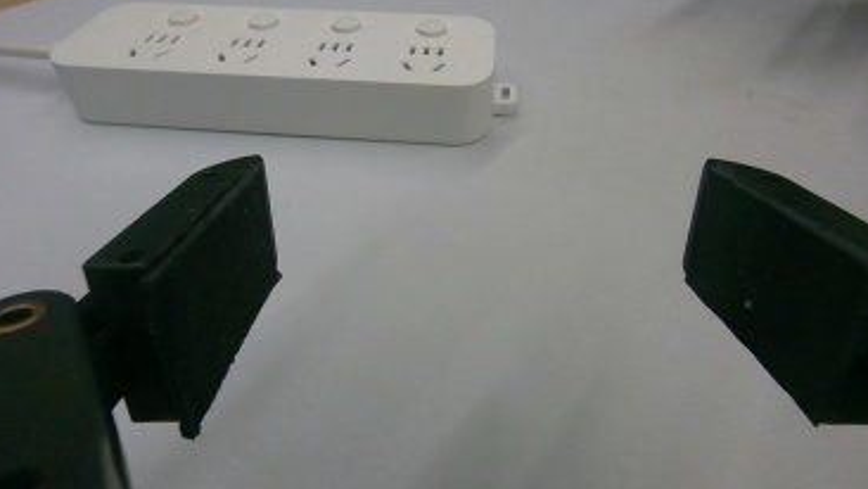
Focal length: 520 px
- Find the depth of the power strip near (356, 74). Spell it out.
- twenty-two centimetres
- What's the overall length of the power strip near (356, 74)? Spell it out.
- twenty centimetres
